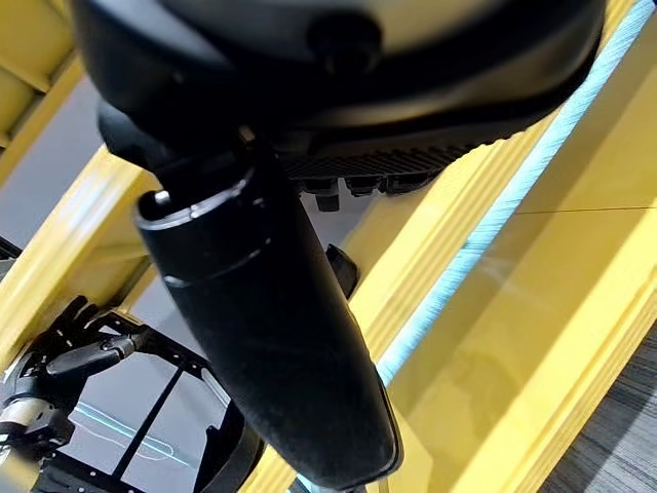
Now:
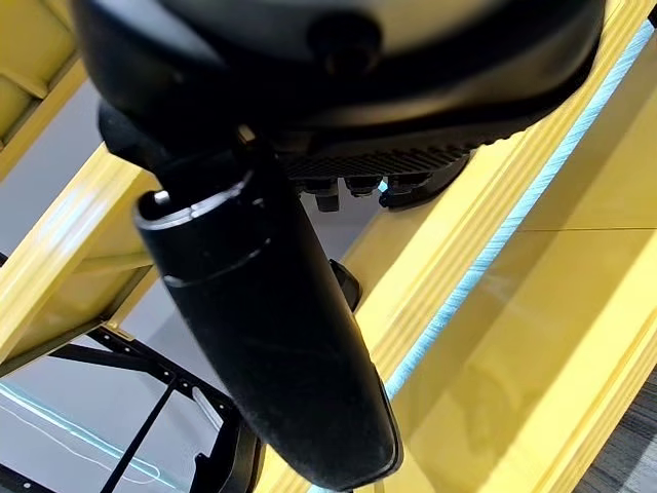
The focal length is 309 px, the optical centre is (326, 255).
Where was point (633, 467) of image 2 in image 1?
[622, 436]
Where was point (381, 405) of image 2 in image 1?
on the gripper
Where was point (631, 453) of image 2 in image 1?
[621, 424]
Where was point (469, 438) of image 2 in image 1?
[464, 411]
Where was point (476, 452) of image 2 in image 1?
[471, 424]
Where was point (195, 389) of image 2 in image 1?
[204, 370]
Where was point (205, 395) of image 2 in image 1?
[214, 377]
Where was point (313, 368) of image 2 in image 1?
moved
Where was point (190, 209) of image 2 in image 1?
on the gripper
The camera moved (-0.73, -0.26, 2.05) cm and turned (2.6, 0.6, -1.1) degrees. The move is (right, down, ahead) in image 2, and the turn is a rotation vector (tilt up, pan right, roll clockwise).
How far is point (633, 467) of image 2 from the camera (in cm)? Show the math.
In image 1: (622, 436)
Lens distortion: too large to triangulate
Depth by eye ~ 51.6 cm
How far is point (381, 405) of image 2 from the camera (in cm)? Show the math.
In image 1: it moves with the camera, so can't triangulate
Depth by eye ~ 9.2 cm
